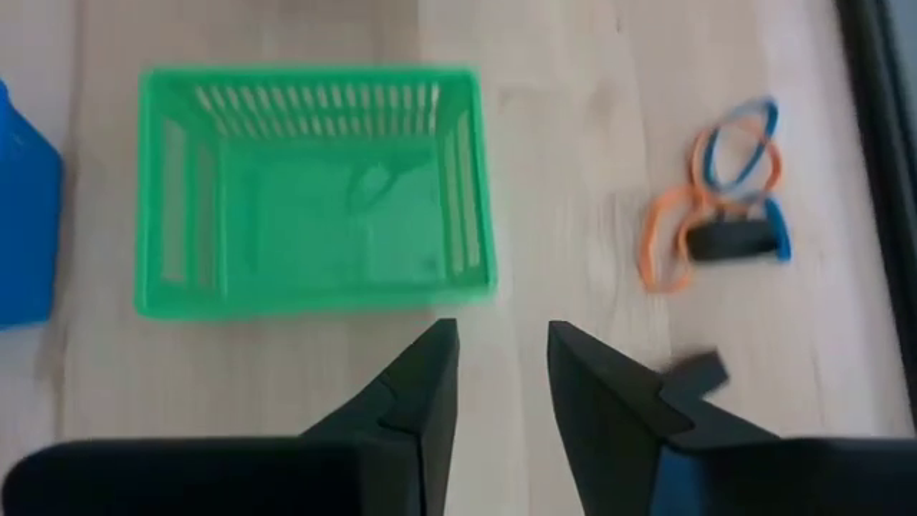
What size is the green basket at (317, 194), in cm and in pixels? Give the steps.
Actual size ≈ 15.0 cm
Edge pixels: (138, 194), (488, 192)
Size in the image = √((488 − 138)² + (194 − 192)²) = 350 px
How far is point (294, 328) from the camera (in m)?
0.25
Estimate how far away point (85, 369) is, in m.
0.23
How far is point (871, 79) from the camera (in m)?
0.31
